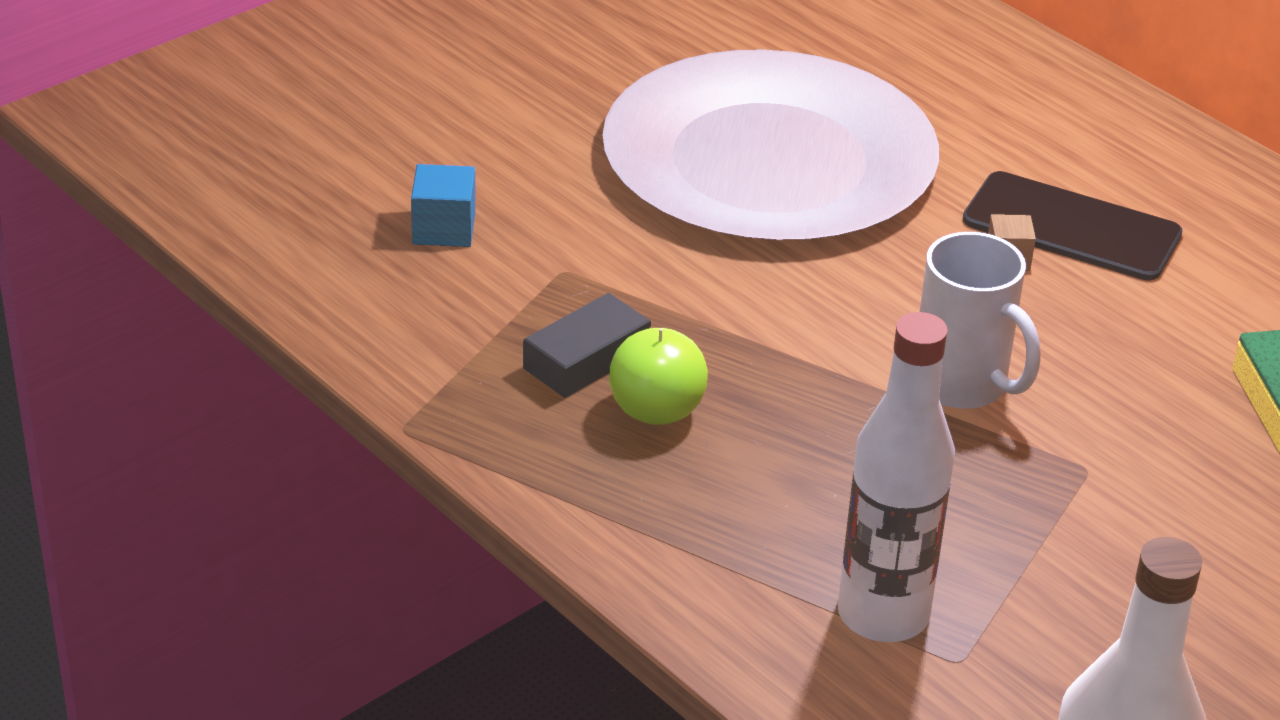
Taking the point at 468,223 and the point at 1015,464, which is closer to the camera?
the point at 1015,464

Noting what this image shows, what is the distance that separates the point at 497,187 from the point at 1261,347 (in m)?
0.596

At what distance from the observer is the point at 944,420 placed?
5.009ft

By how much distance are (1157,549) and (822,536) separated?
0.460 meters

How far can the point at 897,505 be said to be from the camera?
153.6 centimetres

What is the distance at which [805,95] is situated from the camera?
2.087 metres

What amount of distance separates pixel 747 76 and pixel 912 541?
64.9cm

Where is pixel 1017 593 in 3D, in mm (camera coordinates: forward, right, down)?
(1648, 246, 152)

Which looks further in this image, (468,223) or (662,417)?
(468,223)

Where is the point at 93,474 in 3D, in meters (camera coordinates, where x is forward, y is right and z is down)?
(2.331, -0.503, 0.105)

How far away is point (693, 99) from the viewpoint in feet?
6.805

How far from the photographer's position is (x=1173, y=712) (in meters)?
1.276

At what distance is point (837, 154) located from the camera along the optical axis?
6.654 ft

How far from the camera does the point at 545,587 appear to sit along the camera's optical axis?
1.660 meters

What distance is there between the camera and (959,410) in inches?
70.51

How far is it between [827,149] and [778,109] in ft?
0.221

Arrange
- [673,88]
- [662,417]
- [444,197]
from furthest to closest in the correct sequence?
1. [673,88]
2. [444,197]
3. [662,417]
